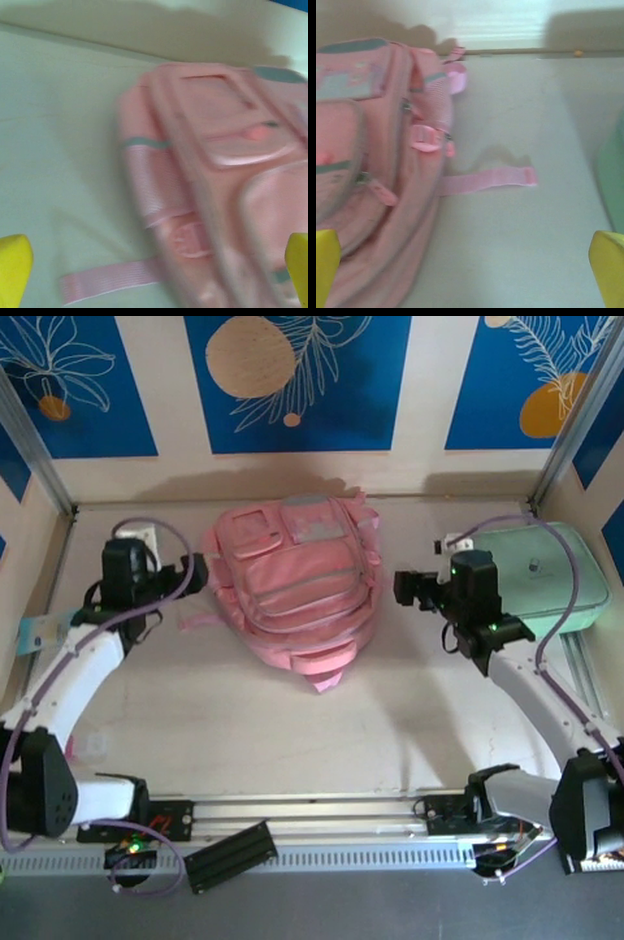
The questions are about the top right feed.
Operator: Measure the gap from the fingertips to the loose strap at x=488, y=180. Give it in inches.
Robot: 9.1 in.
